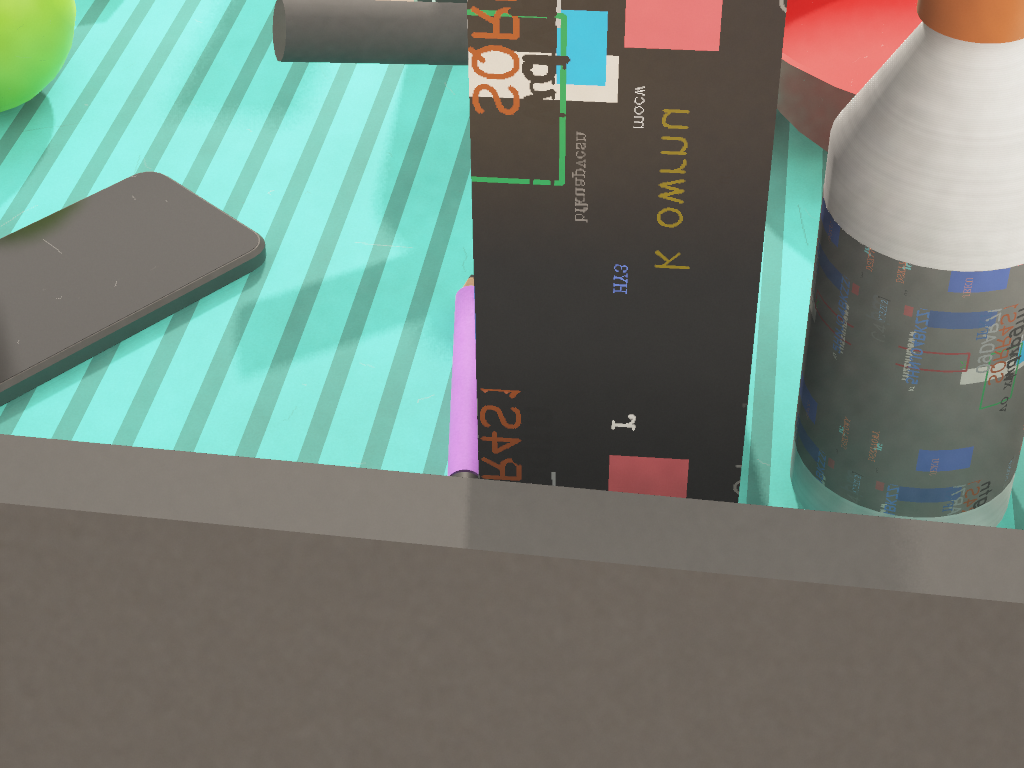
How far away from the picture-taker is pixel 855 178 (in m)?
0.458

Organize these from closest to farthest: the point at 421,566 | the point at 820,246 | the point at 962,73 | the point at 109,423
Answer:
1. the point at 421,566
2. the point at 962,73
3. the point at 820,246
4. the point at 109,423

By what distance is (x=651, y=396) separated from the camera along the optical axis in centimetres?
40.5

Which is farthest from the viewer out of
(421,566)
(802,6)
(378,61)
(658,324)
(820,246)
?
(802,6)

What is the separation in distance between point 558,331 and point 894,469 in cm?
14.5

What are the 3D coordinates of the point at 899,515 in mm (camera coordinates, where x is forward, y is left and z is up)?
(510, -108, -37)

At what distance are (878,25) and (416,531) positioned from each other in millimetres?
461

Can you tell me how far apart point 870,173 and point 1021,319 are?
0.057 m

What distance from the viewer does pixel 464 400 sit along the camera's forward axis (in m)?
0.557

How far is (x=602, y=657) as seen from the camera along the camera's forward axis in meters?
0.367

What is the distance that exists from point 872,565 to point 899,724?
3.9cm

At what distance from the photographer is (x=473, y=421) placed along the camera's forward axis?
55.0 centimetres

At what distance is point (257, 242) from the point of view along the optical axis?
0.626 meters

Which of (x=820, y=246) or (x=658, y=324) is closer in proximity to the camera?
(x=658, y=324)

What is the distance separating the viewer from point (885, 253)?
1.512ft

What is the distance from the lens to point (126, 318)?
0.594 meters

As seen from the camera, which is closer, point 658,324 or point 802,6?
point 658,324

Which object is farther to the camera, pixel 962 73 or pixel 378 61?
pixel 378 61

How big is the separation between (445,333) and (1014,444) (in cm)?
18.8

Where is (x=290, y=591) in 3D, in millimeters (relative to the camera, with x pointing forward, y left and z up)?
(368, 44, -42)

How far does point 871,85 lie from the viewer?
0.464 metres

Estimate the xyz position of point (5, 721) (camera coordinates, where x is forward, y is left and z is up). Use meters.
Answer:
(0.409, 0.113, -0.075)

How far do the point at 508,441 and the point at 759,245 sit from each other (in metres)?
0.078
